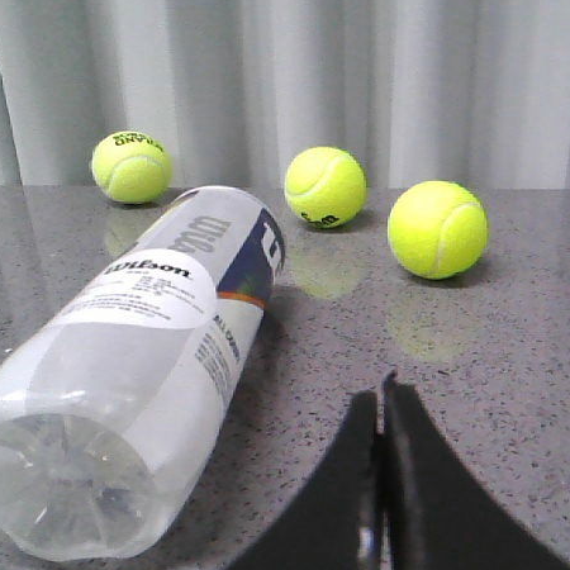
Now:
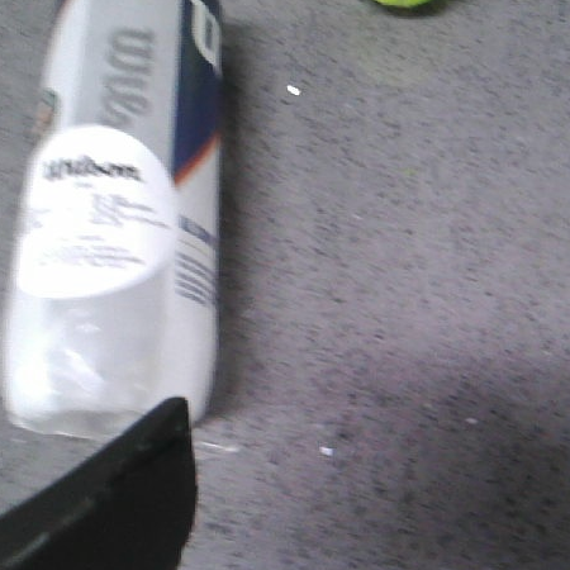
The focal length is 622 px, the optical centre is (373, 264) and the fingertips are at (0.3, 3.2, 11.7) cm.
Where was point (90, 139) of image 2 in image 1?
[156, 254]
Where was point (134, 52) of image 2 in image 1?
[212, 226]
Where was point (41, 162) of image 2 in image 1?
[107, 268]
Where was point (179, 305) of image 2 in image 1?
[193, 364]
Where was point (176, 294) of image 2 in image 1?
[194, 356]
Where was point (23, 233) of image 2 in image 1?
[69, 303]
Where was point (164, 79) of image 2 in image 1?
[229, 242]
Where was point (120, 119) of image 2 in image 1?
[186, 249]
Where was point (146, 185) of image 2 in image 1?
[193, 283]
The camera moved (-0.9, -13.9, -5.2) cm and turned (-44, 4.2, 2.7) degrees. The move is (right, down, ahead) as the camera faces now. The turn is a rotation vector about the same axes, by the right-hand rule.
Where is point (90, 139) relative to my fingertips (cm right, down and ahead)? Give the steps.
Same point in image 1: (156, 254)
Lens distortion: small
With the camera's turn undone = (156, 254) rotated by (44, -4.2, -2.7) degrees = (-17, -350)
Shift in y = -350 - 139 = -489 px
Pixels from centre = -350 - 264 = -614 px
Depth = (focal length * move down - pixels from centre * move ahead) / shift = (622 * (-13.9) - (-614) * (-5.2)) / (-489) = (-8645.8 - 3192.8) / (-489) = -11838.6 / (-489) = 24.2 cm
Right of the camera ≈ -10.8 cm
Down from the camera ≈ -4.8 cm
Offset = (right, down, depth) - fingertips = (-10.8, -4.8, 24.2) - (0.3, 3.2, 11.7) = (-11.1, -8.0, 12.5) cm
Between the fingers? no
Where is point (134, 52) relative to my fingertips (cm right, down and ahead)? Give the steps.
Same point in image 1: (212, 226)
Lens distortion: small
With the camera's turn undone = (212, 226) rotated by (44, -4.2, -2.7) degrees = (51, -411)
Shift in y = -411 - 52 = -463 px
Pixels from centre = -411 - 264 = -675 px
Depth = (focal length * move down - pixels from centre * move ahead) / shift = (622 * (-13.9) - (-675) * (-5.2)) / (-463) = (-8645.8 - 3510) / (-463) = -12155.8 / (-463) = 26.3 cm
Right of the camera ≈ -10.0 cm
Down from the camera ≈ -8.8 cm
Offset = (right, down, depth) - fingertips = (-10.0, -8.8, 26.3) - (0.3, 3.2, 11.7) = (-10.3, -12.0, 14.6) cm
Between the fingers? no
